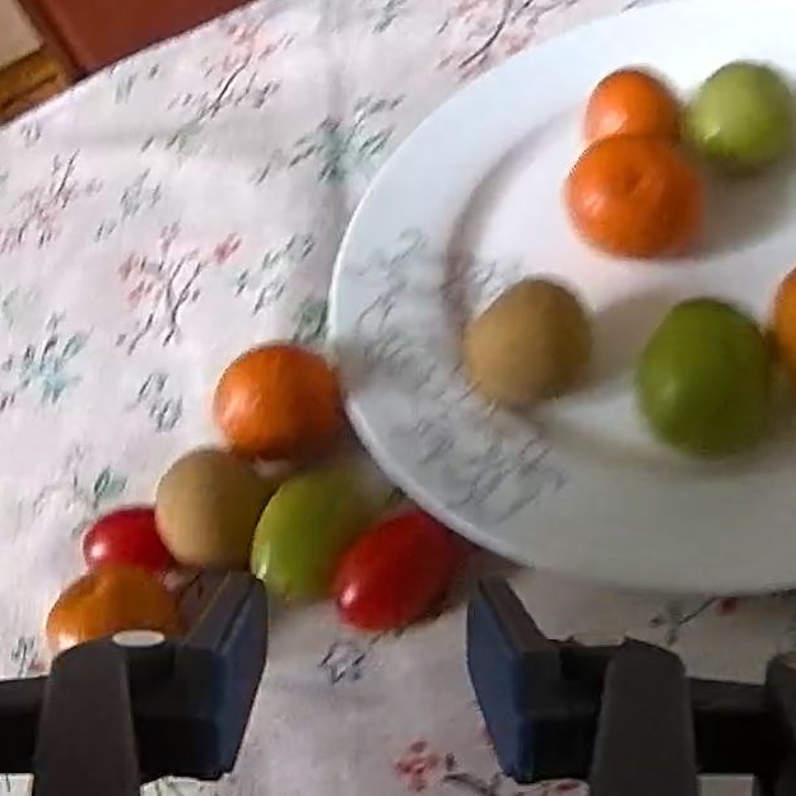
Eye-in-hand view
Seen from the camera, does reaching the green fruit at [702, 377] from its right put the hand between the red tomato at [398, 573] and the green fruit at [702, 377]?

no

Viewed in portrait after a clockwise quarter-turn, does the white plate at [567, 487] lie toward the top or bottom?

bottom

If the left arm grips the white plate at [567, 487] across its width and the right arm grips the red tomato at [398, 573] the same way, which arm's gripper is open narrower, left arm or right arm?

right arm

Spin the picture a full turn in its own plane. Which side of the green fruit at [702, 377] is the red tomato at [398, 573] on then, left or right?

left

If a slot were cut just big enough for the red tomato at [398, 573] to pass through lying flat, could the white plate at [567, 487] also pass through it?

no

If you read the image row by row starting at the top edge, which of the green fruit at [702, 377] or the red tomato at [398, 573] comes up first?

the green fruit

